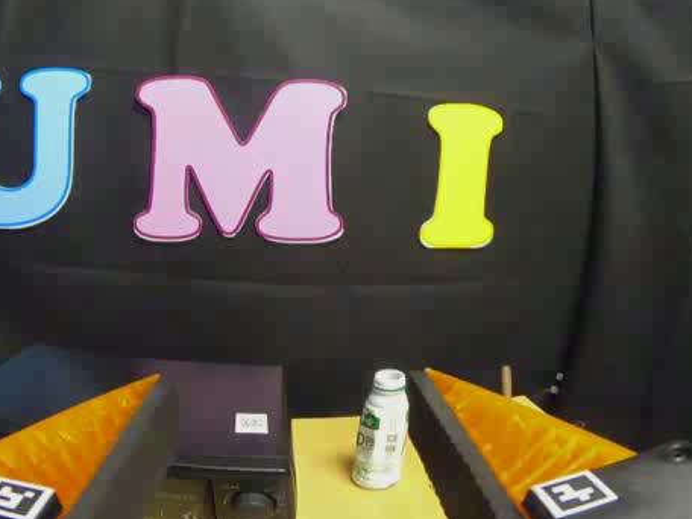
what's the real distance the small white bottle seen at <383, 430> to the black toaster oven seen at <205, 454>
Give it in cm.
The distance is about 25.2 centimetres.
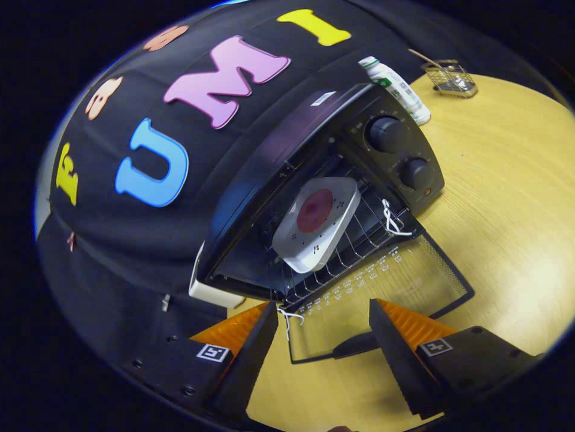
what's the real distance the white bottle seen at <397, 90> to the door handle seen at <354, 344>
Give it in cm.
The distance is about 46.7 centimetres.
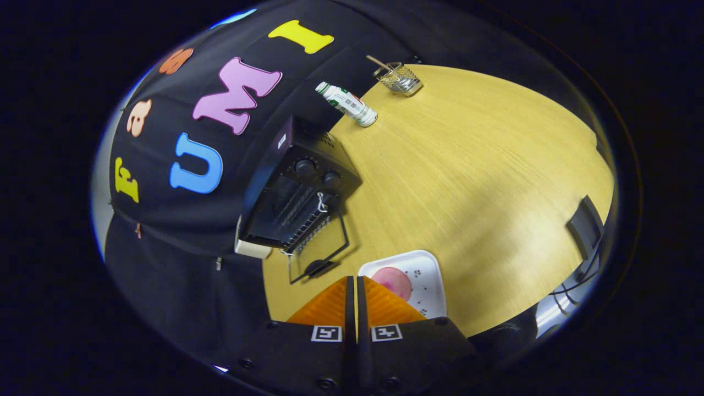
what's the real distance the white bottle seen at <347, 103> to pixel <402, 160>
Give it in cm.
The distance is about 23.2 centimetres.
